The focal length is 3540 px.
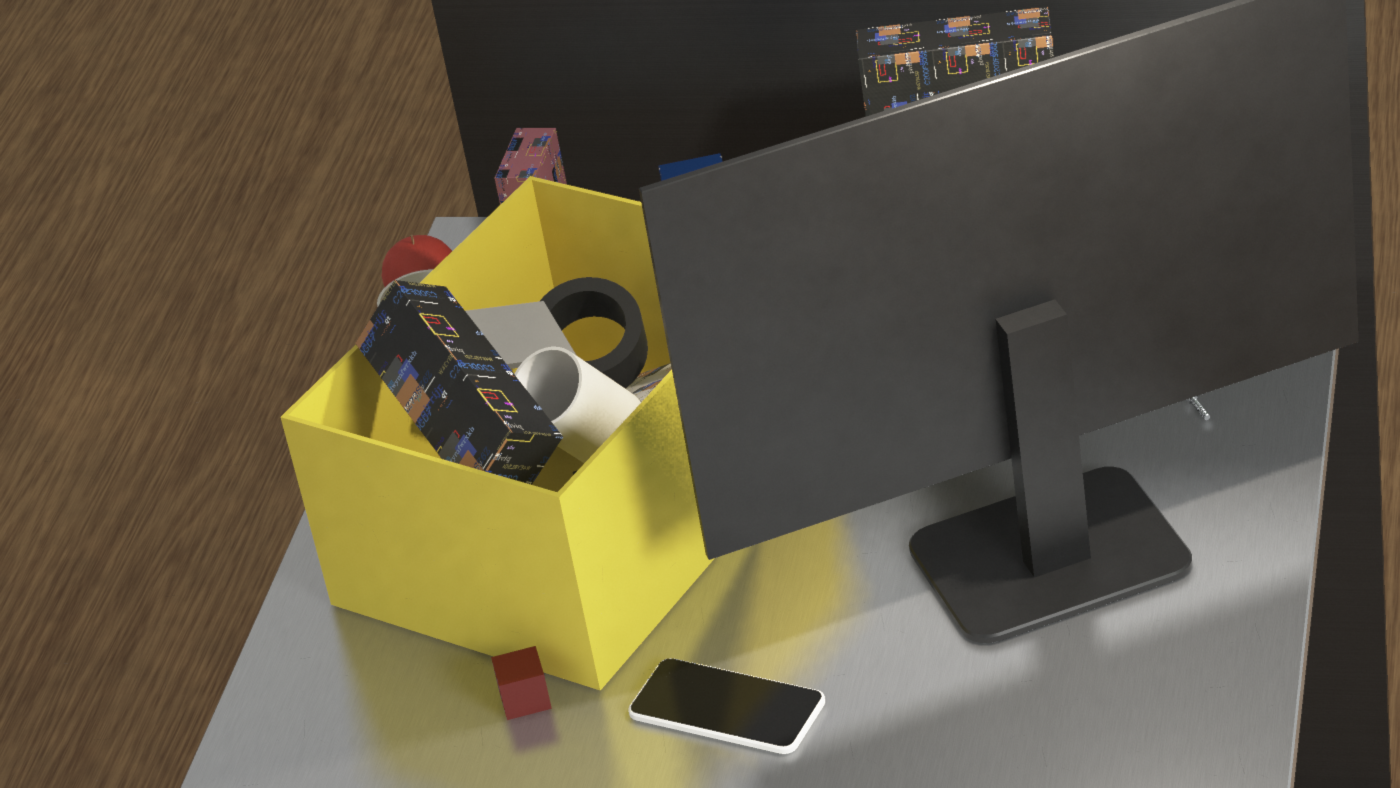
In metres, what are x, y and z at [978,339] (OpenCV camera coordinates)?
(0.236, -0.046, 3.006)

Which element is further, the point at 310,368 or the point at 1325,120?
the point at 310,368

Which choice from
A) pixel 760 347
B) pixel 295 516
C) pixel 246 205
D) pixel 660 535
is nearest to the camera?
pixel 760 347

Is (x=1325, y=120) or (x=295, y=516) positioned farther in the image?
(x=295, y=516)

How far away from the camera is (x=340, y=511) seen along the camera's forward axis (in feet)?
10.39

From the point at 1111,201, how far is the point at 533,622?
626 mm

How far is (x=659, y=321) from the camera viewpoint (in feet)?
11.16

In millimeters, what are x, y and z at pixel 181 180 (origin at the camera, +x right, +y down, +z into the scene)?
(-830, -342, 5666)

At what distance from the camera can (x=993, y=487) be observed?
10.710ft

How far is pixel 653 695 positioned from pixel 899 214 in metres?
0.49

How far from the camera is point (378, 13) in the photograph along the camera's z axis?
6.00 meters

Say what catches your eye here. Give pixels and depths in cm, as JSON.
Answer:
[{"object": "tile", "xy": [519, 330], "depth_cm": 326.6}, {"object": "phone", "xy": [727, 705], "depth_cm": 306.6}]

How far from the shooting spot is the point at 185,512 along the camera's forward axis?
4969 mm

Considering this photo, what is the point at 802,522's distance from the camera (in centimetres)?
305.1

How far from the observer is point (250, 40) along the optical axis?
598.9 centimetres

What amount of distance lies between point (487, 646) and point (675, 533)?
0.20 meters

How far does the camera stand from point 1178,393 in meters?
3.12

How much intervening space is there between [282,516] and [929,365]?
6.842 feet
